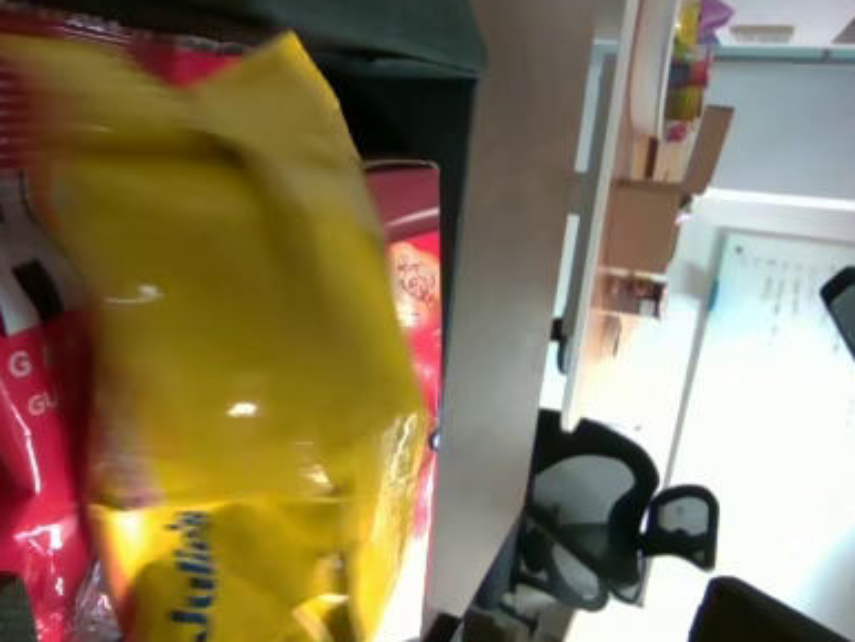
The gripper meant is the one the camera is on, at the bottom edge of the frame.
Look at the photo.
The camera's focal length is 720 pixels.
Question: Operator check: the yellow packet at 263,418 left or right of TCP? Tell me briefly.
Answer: For the yellow packet at 263,418, it's left.

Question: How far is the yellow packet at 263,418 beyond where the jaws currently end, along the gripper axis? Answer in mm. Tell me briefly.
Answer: Something like 27 mm.

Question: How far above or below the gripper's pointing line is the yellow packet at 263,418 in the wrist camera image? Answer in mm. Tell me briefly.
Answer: About 14 mm up.

